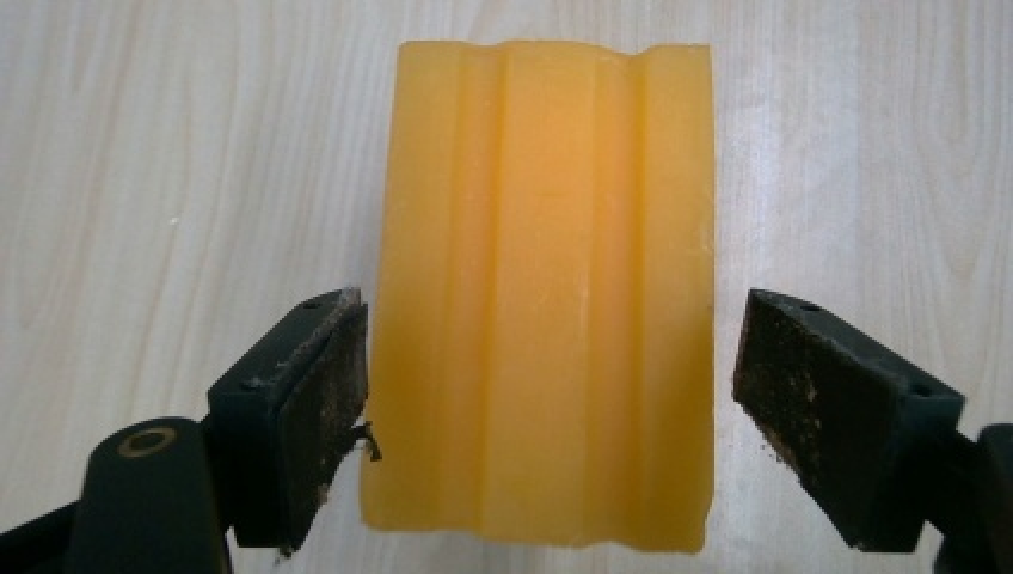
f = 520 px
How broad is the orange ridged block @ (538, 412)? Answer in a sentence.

The orange ridged block @ (538, 412) has a width of 0.070m.

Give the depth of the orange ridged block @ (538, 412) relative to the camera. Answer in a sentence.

The orange ridged block @ (538, 412) has a depth from the camera of 0.104m.

